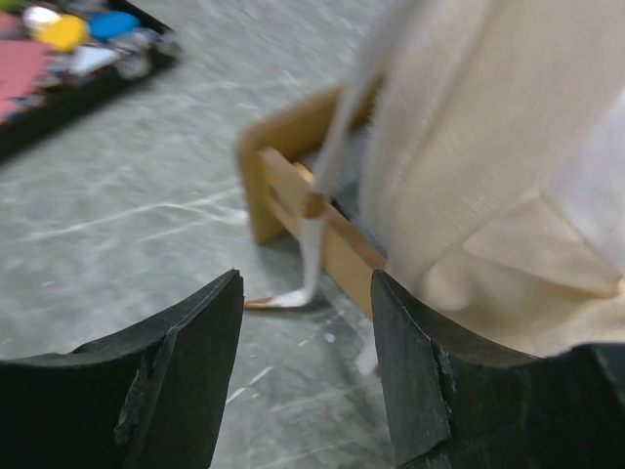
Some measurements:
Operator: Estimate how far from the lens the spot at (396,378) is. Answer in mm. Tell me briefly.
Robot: 99 mm or so.
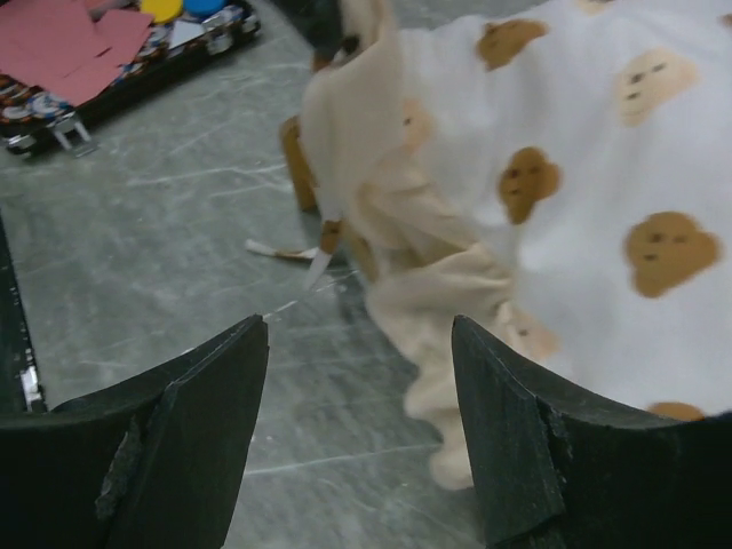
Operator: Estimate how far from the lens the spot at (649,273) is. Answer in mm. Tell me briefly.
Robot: 199 mm or so.
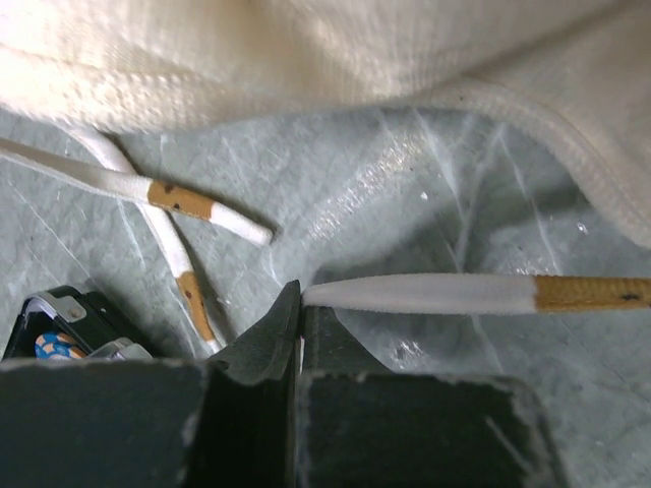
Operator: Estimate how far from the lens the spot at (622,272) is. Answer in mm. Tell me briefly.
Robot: 123 mm or so.
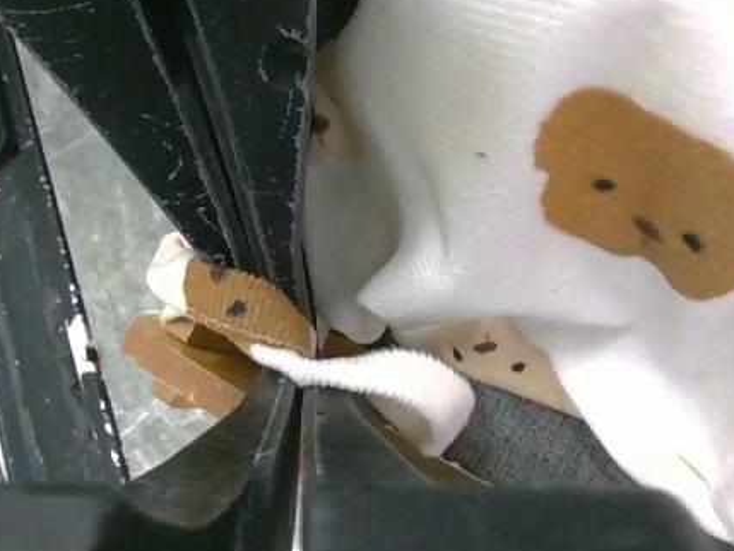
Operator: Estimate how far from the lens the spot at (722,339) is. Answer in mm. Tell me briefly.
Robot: 110 mm or so.
